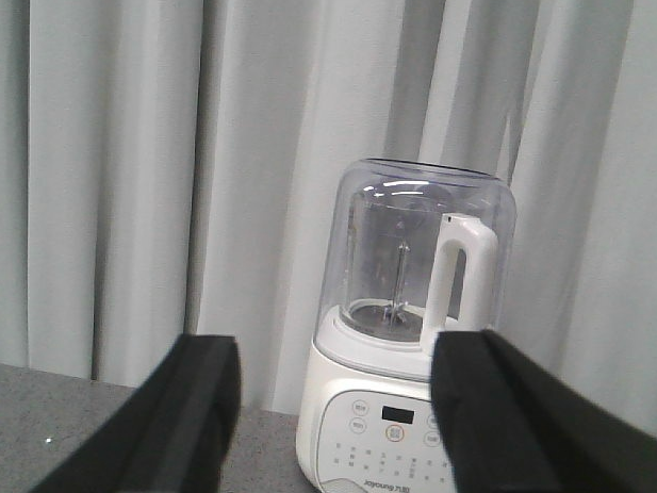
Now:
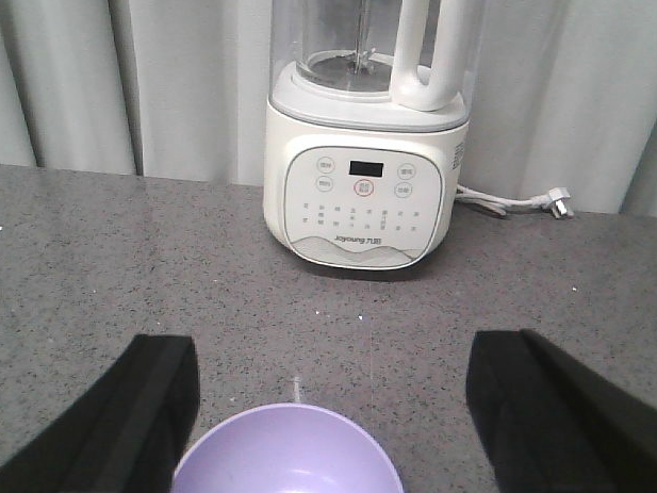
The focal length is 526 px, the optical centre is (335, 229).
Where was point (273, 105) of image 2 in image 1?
[316, 346]
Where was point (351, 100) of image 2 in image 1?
[386, 348]
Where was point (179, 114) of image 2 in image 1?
hidden
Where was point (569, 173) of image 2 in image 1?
hidden
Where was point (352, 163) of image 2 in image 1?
[385, 408]
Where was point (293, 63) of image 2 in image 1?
[337, 307]
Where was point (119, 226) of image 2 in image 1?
hidden
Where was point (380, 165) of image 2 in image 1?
[411, 413]
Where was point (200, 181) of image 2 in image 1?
hidden
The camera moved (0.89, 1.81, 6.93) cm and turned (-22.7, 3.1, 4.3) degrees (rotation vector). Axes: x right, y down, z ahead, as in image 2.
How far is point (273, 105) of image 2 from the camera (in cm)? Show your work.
Same point in image 1: (316, 346)
Lens distortion: small
Without the rotation = (316, 346) rotated by (22.7, -3.1, -4.3) degrees = (288, 137)
Disparity in y = 137 − 105 = 32 px
Pixels from centre = 137 − 229 = -92 px
Depth = (focal length × move down − pixels from centre × move ahead) ÷ disparity = (526 × 1.81 − (-92) × 6.93) ÷ 32 = (952.06 − (-637.56)) ÷ 32 = 1589.62 ÷ 32 = 49.7 cm
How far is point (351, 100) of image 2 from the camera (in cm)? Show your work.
Same point in image 1: (386, 348)
Lens distortion: small
Without the rotation = (386, 348) rotated by (22.7, -3.1, -4.3) degrees = (358, 134)
Disparity in y = 134 − 100 = 34 px
Pixels from centre = 134 − 229 = -95 px
Depth = (focal length × move down − pixels from centre × move ahead) ÷ disparity = (526 × 1.81 − (-95) × 6.93) ÷ 34 = (952.06 − (-658.35)) ÷ 34 = 1610.41 ÷ 34 = 47.4 cm
